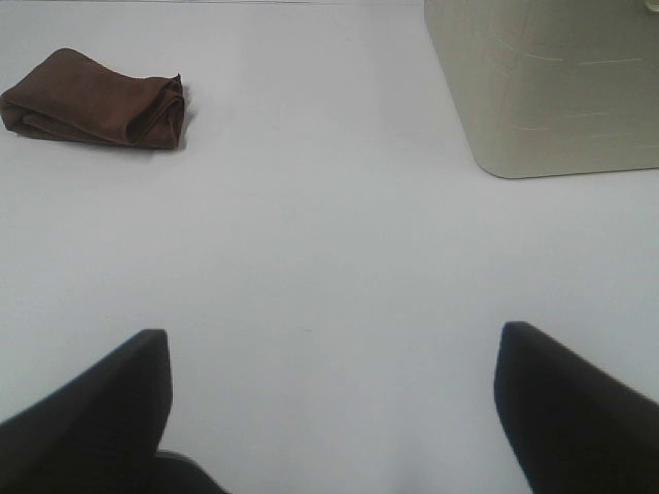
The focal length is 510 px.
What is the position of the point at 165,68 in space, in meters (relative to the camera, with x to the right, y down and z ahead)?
(-0.187, -0.183, 0.589)

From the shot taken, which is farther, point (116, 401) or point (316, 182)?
point (316, 182)

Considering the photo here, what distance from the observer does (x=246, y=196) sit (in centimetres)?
46.8

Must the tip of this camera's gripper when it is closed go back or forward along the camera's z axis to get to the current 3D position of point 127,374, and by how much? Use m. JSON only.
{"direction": "back", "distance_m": 0.024}

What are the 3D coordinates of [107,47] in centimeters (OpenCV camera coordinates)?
(-26.3, -21.5, 61.6)

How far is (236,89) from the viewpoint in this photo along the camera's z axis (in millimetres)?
565

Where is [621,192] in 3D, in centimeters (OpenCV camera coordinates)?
(25.7, -3.2, 45.9)

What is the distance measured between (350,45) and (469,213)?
0.911 ft

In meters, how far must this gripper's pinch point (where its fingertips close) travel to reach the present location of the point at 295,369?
0.255

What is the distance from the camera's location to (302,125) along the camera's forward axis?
20.70 inches

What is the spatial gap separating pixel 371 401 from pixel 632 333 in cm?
19.7

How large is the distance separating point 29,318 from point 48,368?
4.9 centimetres

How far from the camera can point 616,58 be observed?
360 mm

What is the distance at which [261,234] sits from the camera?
1.443 ft

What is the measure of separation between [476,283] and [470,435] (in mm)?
117

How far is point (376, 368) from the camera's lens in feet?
1.194

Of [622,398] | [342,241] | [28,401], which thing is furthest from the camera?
[342,241]

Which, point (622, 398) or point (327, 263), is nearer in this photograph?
point (622, 398)

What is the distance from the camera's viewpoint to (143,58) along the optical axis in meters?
0.603

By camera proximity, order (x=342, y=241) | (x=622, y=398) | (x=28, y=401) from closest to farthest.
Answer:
(x=622, y=398) → (x=28, y=401) → (x=342, y=241)

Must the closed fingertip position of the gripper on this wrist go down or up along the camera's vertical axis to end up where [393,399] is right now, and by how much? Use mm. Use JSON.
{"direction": "down", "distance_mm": 84}

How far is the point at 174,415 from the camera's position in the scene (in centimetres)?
34.8

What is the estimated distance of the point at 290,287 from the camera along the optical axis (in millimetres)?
406

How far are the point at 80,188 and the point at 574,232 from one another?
1.434 feet

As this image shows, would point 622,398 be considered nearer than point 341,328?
Yes

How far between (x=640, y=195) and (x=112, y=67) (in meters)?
0.560

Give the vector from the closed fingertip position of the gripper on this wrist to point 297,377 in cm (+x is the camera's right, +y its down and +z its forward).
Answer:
(-2.3, 7.2, 24.1)
